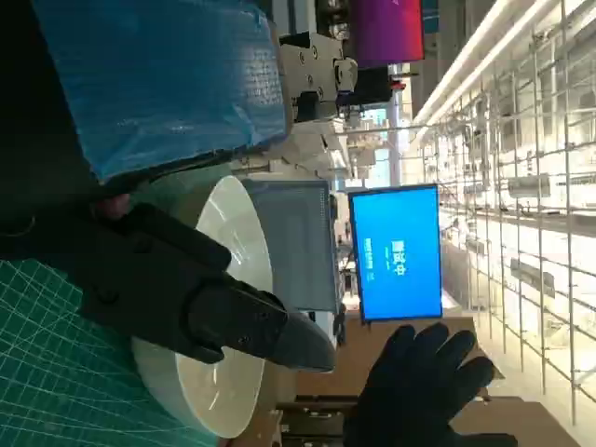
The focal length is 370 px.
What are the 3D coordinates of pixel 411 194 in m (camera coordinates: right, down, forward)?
(0.405, -0.112, 1.294)

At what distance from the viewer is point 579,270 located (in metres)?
3.124

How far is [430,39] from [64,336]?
4872 millimetres

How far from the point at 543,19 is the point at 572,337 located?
2888 mm

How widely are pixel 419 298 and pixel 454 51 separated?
12.674ft

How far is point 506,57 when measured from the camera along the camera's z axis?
3.701 meters

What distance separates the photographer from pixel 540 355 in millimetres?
3563

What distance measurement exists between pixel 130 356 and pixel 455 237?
4806 mm

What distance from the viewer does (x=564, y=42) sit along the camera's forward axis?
10.157 feet

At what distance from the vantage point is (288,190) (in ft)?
4.031

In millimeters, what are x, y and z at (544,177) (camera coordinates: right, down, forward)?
(2355, -461, 3441)

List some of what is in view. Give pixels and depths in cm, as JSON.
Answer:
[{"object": "plate", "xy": [218, 389], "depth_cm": 38.9}]

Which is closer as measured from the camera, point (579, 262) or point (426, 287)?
point (426, 287)

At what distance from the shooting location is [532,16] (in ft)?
10.633

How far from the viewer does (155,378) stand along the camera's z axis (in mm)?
250

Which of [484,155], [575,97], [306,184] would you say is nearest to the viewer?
[306,184]

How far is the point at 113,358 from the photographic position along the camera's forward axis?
243mm

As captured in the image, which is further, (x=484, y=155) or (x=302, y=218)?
(x=484, y=155)
